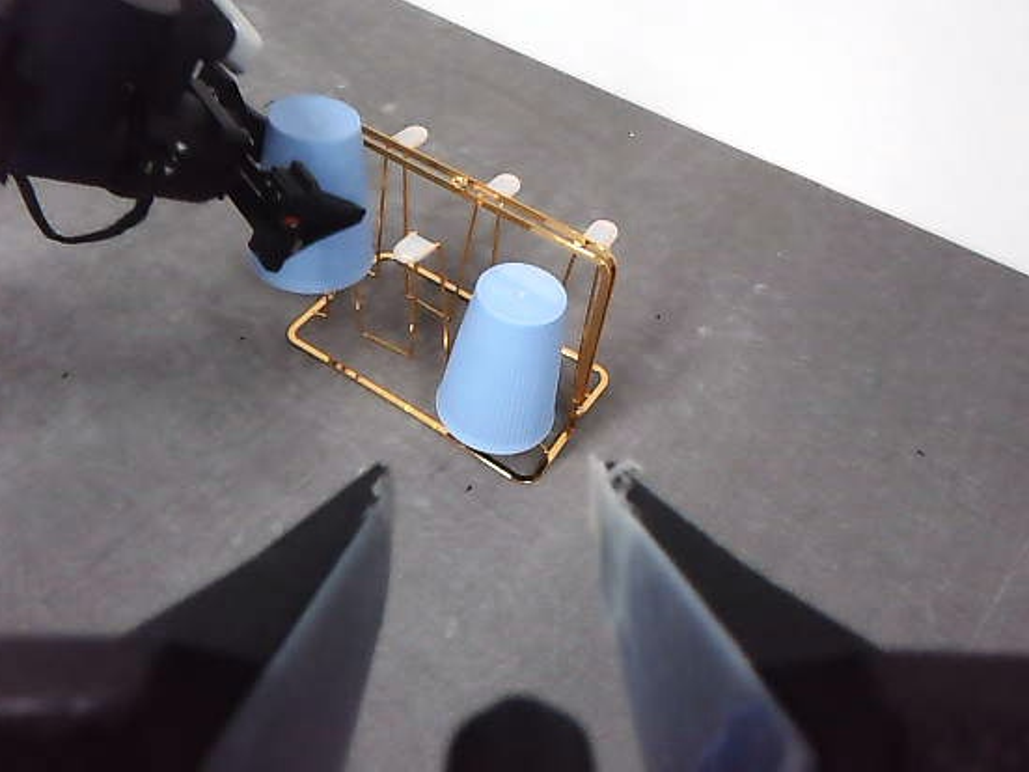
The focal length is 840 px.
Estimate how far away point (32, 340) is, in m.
0.612
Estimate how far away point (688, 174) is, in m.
0.847
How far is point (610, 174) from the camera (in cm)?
83.3
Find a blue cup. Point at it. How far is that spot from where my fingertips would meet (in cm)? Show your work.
Where the fingertips would meet: pixel (507, 484), depth ≈ 13.4 cm
Blue cup: pixel (496, 398), depth ≈ 51.7 cm
Ahead = object depth - fingertip depth = 51.7 - 13.4 = 38.3 cm
Right of the fingertips ≈ -0.7 cm
Down from the fingertips ≈ 2.1 cm
Straight-line distance = √(ahead² + right² + down²) = √(38.3² + (-0.7)² + 2.1²) = 38.4 cm
